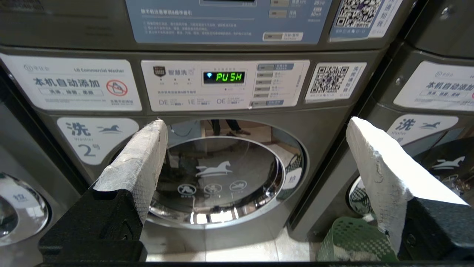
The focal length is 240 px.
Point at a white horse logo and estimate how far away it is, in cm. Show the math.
Pixel: (213, 171)
Edges: (197, 173), (226, 167)
Apparent size = √((226 - 197)² + (173 - 167)²) = 30 px
Actual size ≈ 8.0 cm
Distance = focal length × actual size / apparent size = 240 × 8.0 / 30 = 64.0 cm
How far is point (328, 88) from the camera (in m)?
0.48
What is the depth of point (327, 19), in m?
0.37
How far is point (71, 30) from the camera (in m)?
0.33
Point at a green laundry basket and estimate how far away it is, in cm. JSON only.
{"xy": [354, 242], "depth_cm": 106.4}
